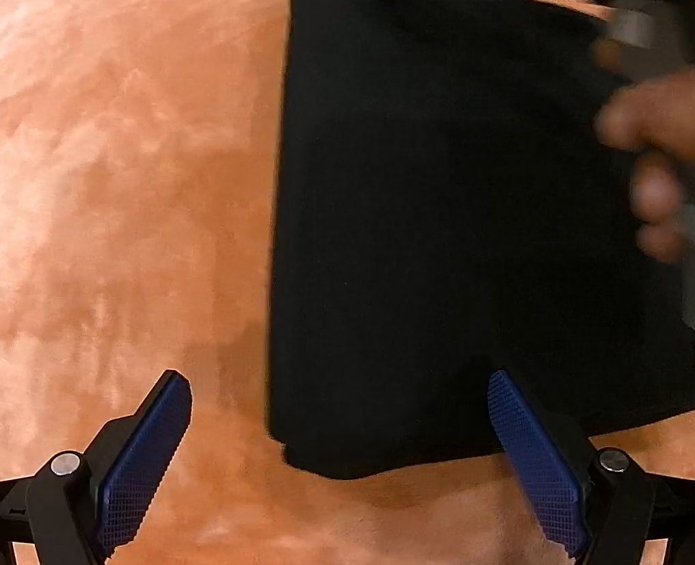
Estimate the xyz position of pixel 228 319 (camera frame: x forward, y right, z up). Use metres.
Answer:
(0.164, -0.047, -0.015)

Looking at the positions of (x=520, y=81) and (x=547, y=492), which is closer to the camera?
(x=547, y=492)

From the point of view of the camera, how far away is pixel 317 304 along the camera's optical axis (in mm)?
142

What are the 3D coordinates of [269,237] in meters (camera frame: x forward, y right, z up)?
(0.172, -0.032, 0.019)

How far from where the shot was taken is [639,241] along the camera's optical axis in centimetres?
15.0

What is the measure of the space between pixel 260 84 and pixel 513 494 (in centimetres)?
21.8

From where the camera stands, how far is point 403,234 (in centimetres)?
14.5

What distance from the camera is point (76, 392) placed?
156mm

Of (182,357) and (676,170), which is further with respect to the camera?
(182,357)

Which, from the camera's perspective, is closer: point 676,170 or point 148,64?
point 676,170

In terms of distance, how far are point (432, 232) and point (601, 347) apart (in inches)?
3.23

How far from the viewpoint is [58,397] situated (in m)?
0.155

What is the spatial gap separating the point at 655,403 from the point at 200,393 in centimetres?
19.0

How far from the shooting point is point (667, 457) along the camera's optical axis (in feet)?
0.485

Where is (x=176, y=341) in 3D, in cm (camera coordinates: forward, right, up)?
(16.2, -6.9, -2.5)

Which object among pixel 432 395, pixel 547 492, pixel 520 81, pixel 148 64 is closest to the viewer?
pixel 547 492

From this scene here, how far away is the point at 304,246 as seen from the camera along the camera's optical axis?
146 millimetres

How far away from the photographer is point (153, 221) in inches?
6.85

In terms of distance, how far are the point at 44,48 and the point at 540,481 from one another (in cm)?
34.4

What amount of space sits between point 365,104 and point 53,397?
186mm

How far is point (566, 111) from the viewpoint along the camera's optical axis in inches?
6.24

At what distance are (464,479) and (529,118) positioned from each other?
0.148m

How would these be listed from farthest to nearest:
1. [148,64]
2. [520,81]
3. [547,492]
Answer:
[148,64]
[520,81]
[547,492]
